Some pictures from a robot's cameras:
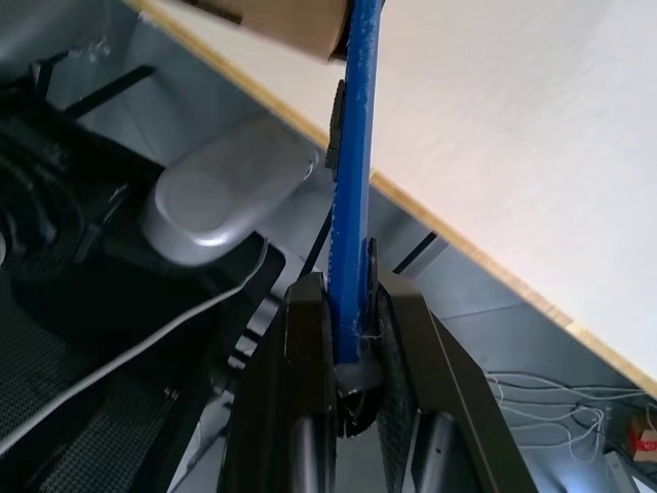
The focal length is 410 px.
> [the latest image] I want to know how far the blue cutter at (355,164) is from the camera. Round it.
8 cm
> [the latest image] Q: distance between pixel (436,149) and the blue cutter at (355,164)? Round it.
15 cm
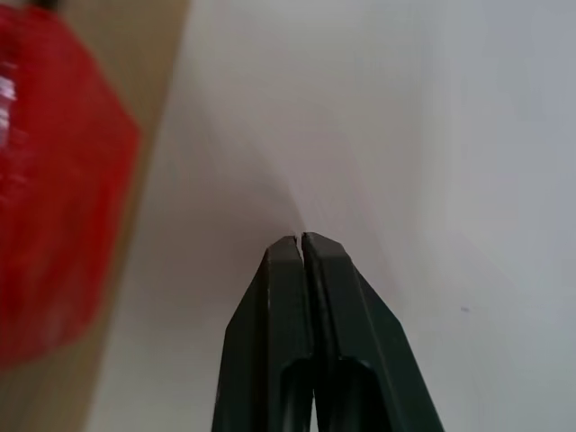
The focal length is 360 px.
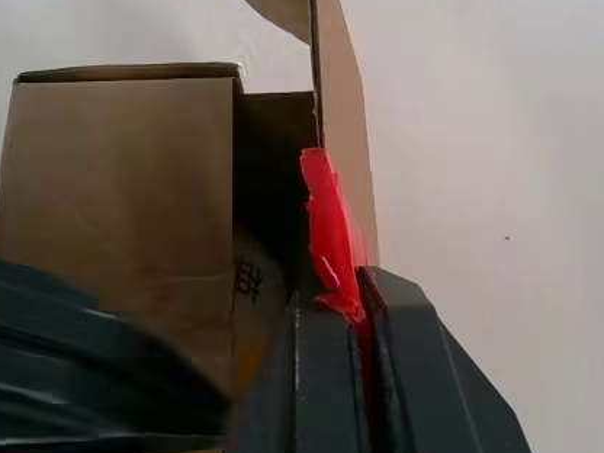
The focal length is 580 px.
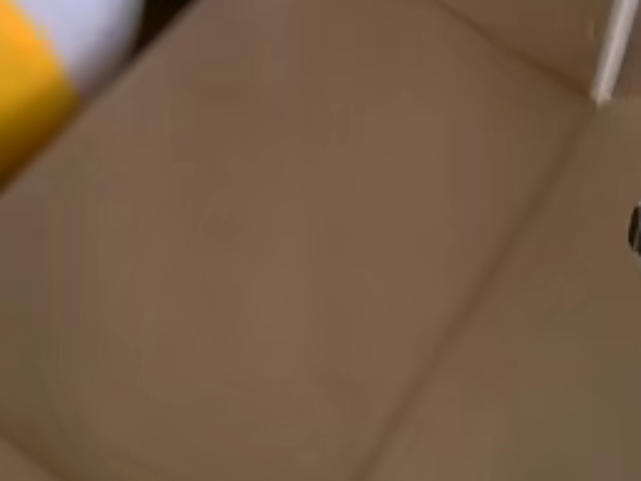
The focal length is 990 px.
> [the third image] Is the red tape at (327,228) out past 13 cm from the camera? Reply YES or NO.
NO
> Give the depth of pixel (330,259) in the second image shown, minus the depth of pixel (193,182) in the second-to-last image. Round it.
-6 cm
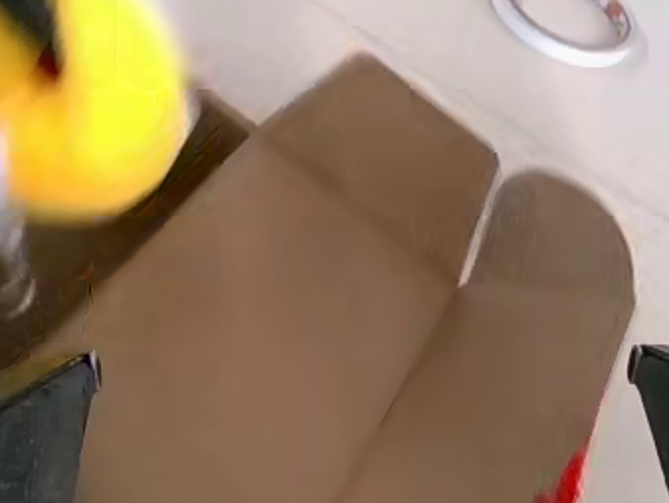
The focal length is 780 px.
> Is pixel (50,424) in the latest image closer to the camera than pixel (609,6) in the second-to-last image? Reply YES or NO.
YES
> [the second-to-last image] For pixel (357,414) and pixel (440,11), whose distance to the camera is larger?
Pixel (440,11)
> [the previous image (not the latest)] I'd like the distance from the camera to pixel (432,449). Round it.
23 cm
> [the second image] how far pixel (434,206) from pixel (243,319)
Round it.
8 cm
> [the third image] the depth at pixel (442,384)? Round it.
6 cm
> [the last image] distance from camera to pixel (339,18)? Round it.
43 cm
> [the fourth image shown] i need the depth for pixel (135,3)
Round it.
23 cm
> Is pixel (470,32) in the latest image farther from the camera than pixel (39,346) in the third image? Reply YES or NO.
YES
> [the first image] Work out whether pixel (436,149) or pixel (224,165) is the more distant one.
Pixel (224,165)
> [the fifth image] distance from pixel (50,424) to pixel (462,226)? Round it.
25 cm
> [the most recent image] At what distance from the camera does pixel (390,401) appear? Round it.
28 cm
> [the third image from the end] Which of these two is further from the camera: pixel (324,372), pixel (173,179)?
Pixel (173,179)
